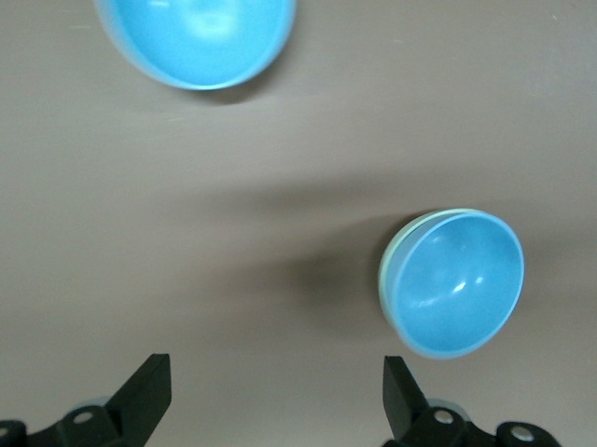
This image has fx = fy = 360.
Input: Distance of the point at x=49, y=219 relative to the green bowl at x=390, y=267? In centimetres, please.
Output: 32.4 cm.
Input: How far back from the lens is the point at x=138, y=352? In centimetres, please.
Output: 37.8 cm.
